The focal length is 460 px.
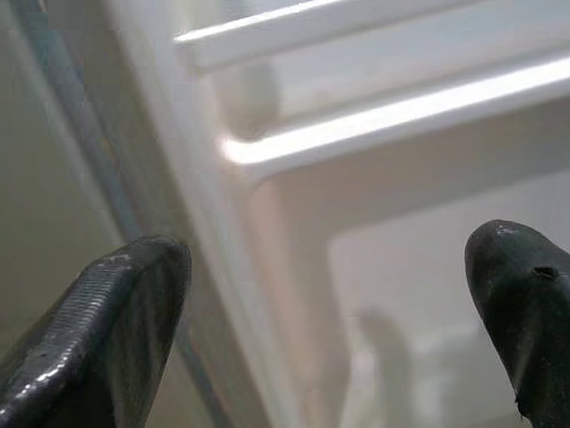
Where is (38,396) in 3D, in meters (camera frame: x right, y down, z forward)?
(-0.030, 0.022, 0.056)

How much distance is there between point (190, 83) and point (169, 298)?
0.310 ft

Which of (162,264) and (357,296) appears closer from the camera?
(162,264)

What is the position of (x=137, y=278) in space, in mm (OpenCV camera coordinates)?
(-24, 10, 74)

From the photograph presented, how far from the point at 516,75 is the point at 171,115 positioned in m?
0.134

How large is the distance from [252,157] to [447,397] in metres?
0.221

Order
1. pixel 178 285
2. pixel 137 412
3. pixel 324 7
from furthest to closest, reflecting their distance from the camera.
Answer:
pixel 324 7, pixel 178 285, pixel 137 412

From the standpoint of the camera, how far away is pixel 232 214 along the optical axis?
0.187m

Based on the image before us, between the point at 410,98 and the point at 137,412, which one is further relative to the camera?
the point at 410,98

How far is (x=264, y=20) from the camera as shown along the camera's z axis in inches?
6.10

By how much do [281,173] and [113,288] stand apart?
12.4cm

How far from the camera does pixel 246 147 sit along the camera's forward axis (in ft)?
0.603

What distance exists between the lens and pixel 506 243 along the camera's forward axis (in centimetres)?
8.4

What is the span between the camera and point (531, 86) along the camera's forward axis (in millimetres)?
178

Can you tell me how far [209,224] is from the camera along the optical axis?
0.587 ft

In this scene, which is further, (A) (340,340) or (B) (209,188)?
(A) (340,340)

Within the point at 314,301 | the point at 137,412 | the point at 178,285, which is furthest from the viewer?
the point at 314,301

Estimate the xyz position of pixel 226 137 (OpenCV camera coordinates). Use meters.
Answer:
(-0.023, -0.030, 0.181)

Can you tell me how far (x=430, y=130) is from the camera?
7.27 inches

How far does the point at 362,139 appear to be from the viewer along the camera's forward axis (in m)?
0.185

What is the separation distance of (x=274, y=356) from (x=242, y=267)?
6.5 cm

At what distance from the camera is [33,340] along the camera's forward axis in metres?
0.062

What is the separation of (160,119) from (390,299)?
211 mm
